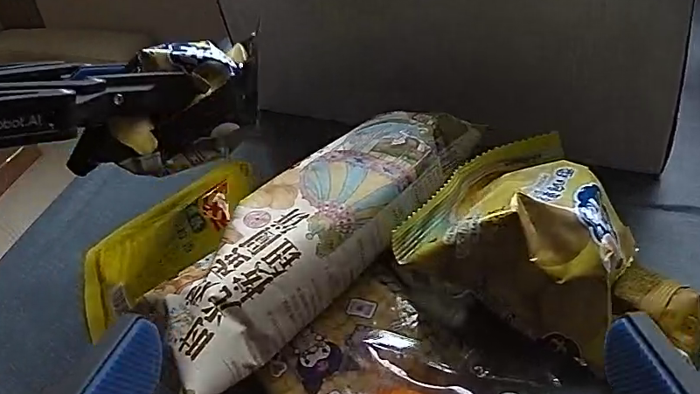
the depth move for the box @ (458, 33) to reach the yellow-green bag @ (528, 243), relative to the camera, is closer
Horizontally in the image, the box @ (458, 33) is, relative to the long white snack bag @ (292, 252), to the right.
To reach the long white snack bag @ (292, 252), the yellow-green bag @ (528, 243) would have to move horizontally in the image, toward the left.
